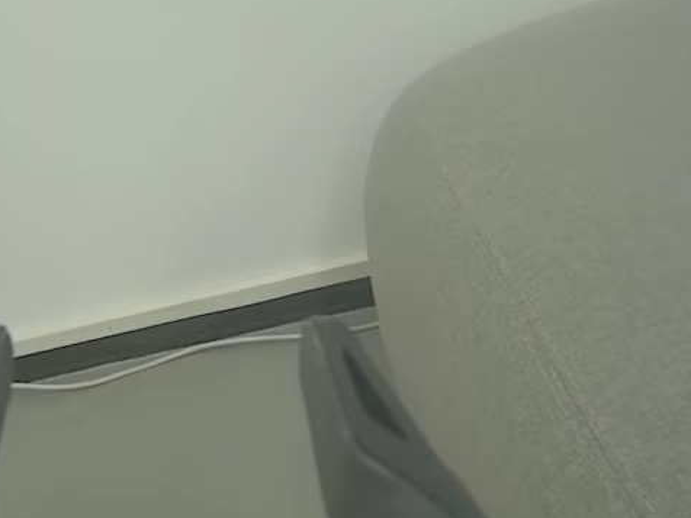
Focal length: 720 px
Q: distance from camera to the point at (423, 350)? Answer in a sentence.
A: In this image, the depth of the point at (423, 350) is roughly 436 millimeters.
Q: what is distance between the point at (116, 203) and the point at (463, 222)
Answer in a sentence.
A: The direct distance between the point at (116, 203) and the point at (463, 222) works out to 446 millimeters.
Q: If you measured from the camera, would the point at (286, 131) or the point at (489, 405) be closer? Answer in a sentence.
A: Between the point at (489, 405) and the point at (286, 131), the nearer to the camera turns out to be the point at (489, 405).
